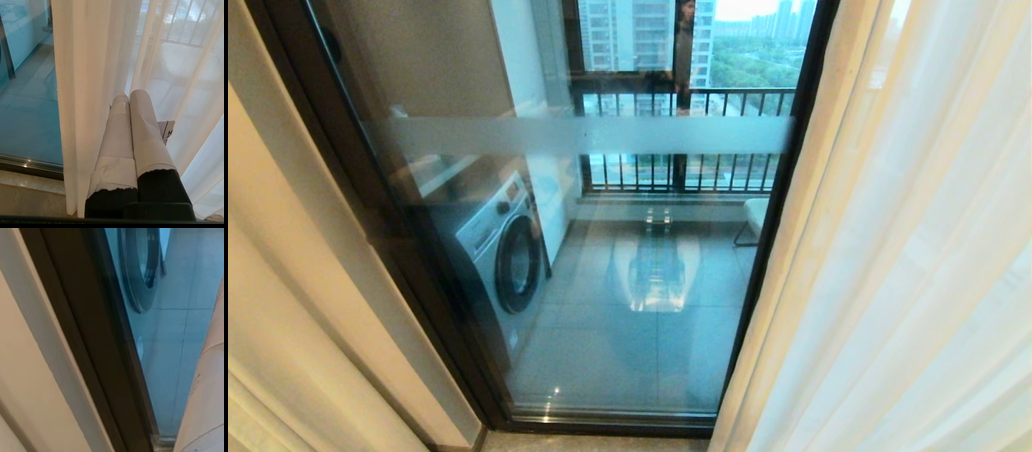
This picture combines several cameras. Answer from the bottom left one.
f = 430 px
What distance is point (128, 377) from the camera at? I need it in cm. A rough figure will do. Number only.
100

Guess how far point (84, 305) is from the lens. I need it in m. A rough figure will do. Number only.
0.86

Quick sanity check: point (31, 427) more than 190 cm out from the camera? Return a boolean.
False

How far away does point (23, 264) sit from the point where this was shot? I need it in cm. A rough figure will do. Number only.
79

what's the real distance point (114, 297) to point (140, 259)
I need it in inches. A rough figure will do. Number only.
4

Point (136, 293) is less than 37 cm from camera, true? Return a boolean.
False

